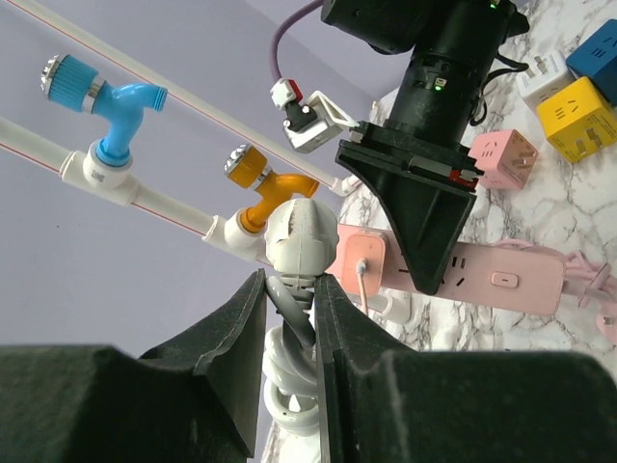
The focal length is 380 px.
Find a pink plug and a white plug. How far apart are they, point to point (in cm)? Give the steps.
Pink plug: at (506, 158), depth ~ 47.8 cm
White plug: at (547, 76), depth ~ 46.8 cm
Difference across the image ~ 11.1 cm
Depth difference = 47.8 - 46.8 = 1.0 cm
Total distance = sqrt(difference across the image**2 + depth difference**2) = sqrt(11.1**2 + 1.0**2) = 11.1 cm
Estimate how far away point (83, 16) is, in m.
0.665
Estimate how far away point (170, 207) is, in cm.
39.9
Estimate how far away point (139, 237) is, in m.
0.669
